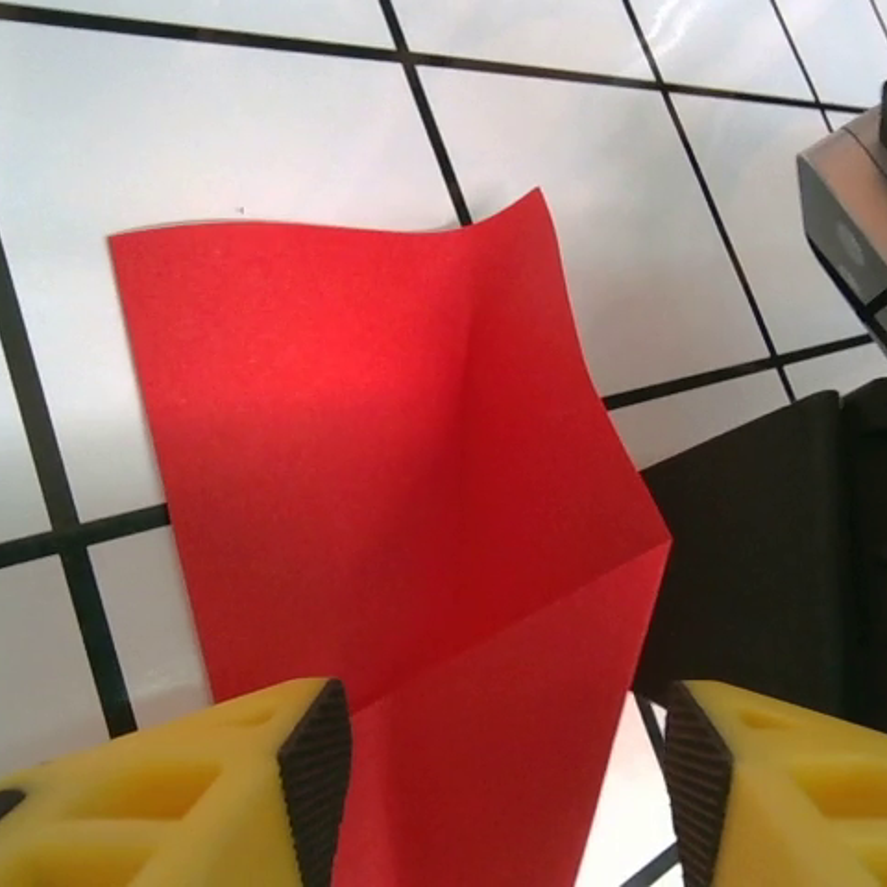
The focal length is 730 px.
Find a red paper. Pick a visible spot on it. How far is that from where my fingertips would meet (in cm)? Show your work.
Where the fingertips would meet: pixel (508, 714), depth ≈ 9.4 cm
Red paper: pixel (390, 462), depth ≈ 15.1 cm
Ahead = object depth − fingertip depth = 15.1 − 9.4 = 5.7 cm
Right of the fingertips ≈ -2.3 cm
Down from the fingertips ≈ -3.1 cm
Straight-line distance = √(ahead² + right² + down²) = √(5.7² + (-2.3)² + (-3.1)²) = 6.9 cm
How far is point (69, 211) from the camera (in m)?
0.13
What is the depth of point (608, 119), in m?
0.22
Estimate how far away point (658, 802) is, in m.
0.16
